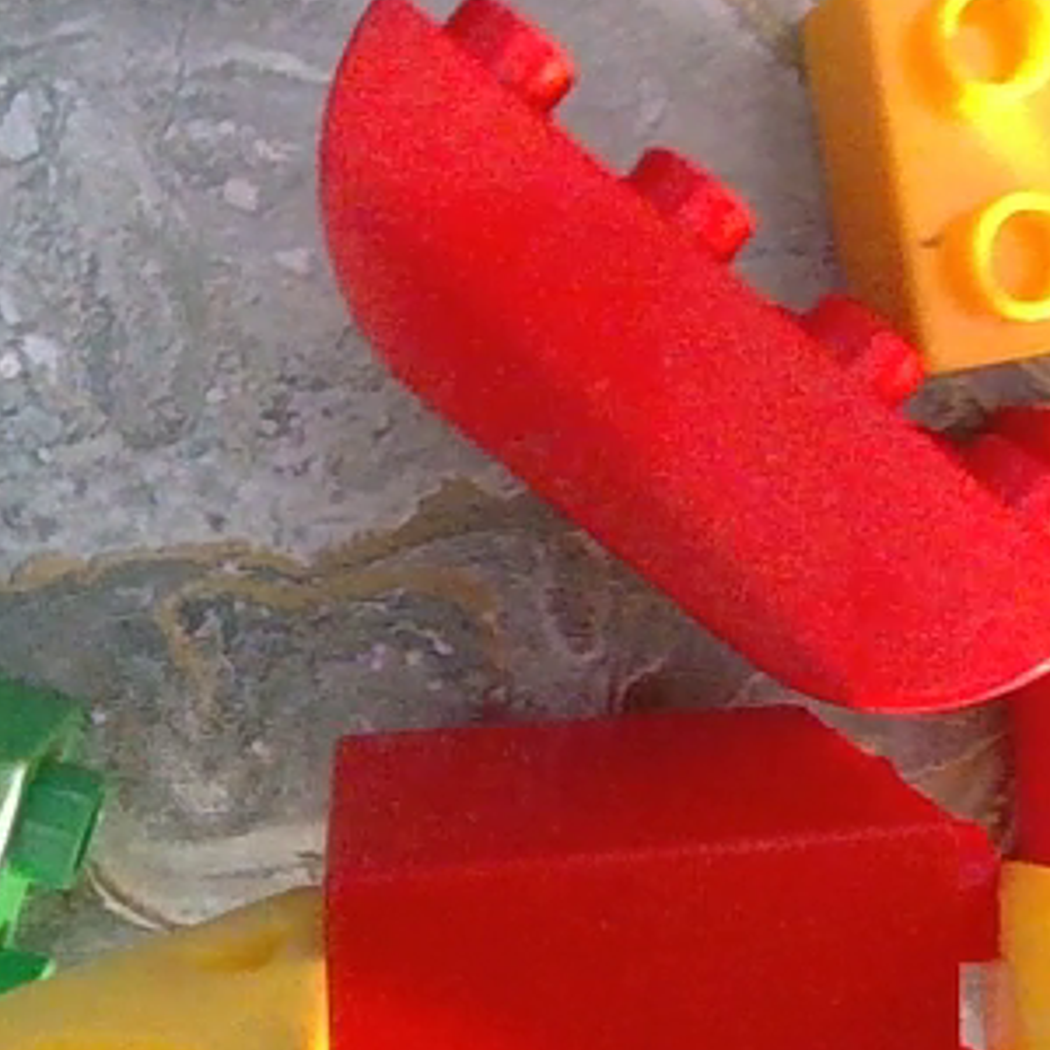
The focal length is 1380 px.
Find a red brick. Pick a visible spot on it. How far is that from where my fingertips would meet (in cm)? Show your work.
Where the fingertips would meet: pixel (659, 966), depth ~ 9.3 cm
Red brick: pixel (642, 960), depth ~ 8.0 cm
Forward = object depth - fingertip depth = 8.0 - 9.3 = -1.3 cm
Right of the fingertips ~ -0.1 cm
Down from the fingertips ~ -0.5 cm
Straight-line distance = sqrt(forward**2 + right**2 + down**2) = sqrt((-1.3)**2 + (-0.1)**2 + (-0.5)**2) = 1.4 cm
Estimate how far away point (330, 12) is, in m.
0.114
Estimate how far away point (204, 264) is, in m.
0.114
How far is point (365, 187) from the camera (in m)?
0.085
